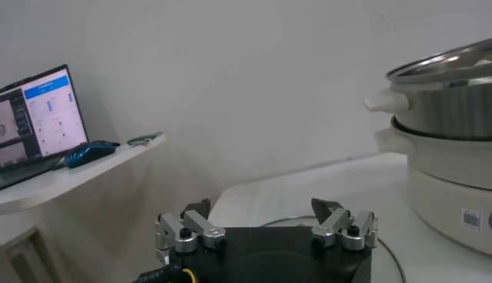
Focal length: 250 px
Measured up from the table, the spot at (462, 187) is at 3.3 inches.
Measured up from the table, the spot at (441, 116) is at 6.7 inches.
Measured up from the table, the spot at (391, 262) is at 0.0 inches.
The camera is 10.5 inches above the table.
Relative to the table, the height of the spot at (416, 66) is 8.4 inches.
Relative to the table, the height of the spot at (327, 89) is 7.7 inches.
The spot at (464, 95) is 7.6 inches above the table.
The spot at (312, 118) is 5.3 inches above the table.
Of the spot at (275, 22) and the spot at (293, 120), the spot at (293, 120) is lower.
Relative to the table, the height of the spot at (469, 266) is 0.0 inches.
